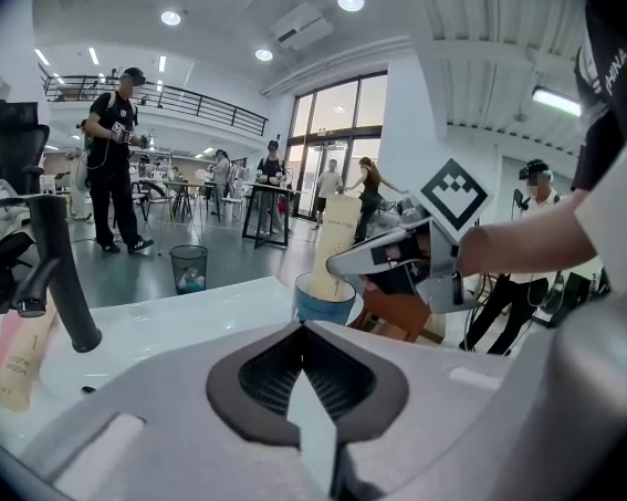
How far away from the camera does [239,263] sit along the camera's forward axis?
1.46 meters

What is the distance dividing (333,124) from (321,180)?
2051mm

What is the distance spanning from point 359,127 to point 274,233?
3415mm

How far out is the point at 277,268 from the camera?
1568 millimetres

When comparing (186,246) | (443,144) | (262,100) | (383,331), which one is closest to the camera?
(186,246)

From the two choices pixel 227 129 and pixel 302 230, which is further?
pixel 227 129

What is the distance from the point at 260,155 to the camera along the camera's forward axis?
18.236 ft

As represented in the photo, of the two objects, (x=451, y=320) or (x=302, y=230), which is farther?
(x=302, y=230)

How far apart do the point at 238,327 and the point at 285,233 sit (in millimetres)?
1946

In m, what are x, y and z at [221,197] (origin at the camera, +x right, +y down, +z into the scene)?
(-1.803, -1.036, 2.921)

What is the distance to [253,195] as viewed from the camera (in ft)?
6.59

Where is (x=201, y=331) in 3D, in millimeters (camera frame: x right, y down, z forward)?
(-153, 115, 194)

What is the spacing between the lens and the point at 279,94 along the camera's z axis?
4.66 meters

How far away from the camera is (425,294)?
16.9 centimetres

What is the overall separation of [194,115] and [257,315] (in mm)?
6176

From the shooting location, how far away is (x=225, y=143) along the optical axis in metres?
4.69

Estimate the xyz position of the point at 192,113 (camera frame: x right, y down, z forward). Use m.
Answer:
(-3.635, -4.157, 3.407)

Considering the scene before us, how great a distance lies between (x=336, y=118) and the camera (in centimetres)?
390.0

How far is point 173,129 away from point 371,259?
248.10 inches

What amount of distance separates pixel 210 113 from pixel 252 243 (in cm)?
520.4

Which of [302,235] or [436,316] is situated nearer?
[436,316]

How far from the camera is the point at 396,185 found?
301.5 cm

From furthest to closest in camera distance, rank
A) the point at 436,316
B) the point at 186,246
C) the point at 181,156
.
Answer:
the point at 181,156 > the point at 436,316 > the point at 186,246
